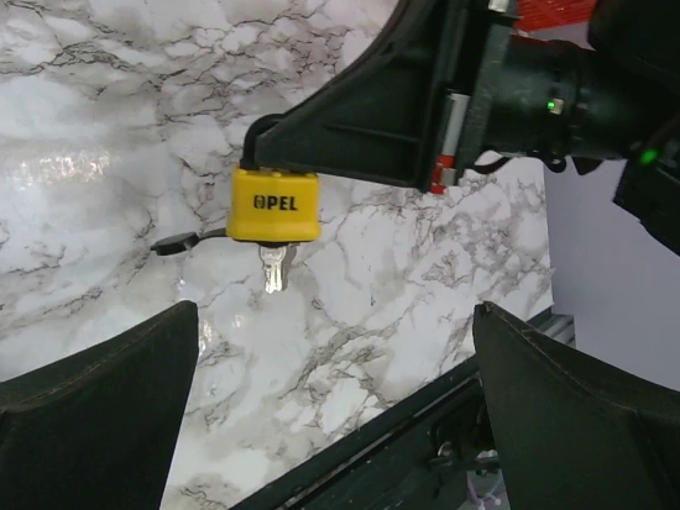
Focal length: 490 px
Query: please estimate depth for pixel (x=553, y=78)
A: 169 centimeters
B: 23 centimeters
C: 44 centimeters
D: 86 centimeters
Result: B
Query: Compute the depth of pixel (x=110, y=403) in camera coordinates.
A: 16 centimeters
B: 10 centimeters
Result: B
Query: What's the z-distance of pixel (x=147, y=148) from the camera?
A: 30 centimeters
B: 21 centimeters
Result: A
